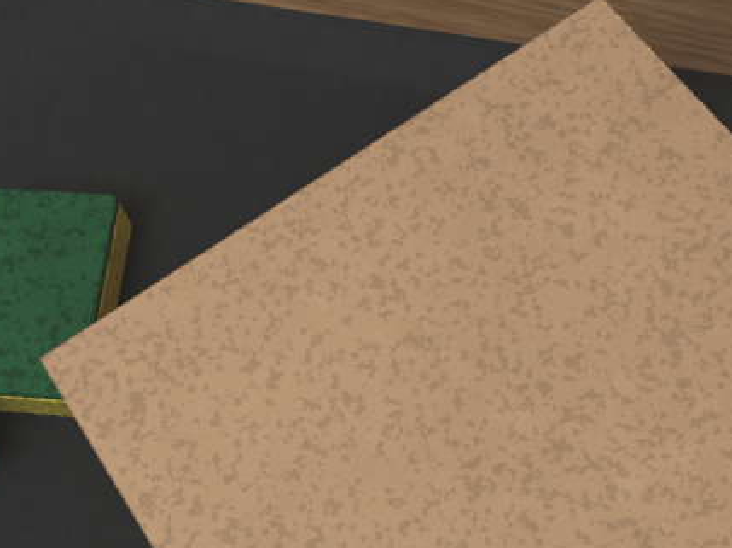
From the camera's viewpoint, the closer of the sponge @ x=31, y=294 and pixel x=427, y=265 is pixel x=427, y=265.
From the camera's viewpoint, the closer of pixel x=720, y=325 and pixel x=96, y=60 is pixel x=720, y=325.
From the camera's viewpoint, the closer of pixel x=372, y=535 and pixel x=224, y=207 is pixel x=372, y=535.
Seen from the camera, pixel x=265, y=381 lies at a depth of 469 mm.
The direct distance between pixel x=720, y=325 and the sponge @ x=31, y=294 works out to 277 mm.
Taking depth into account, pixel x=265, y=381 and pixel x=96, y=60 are 239 mm apart.
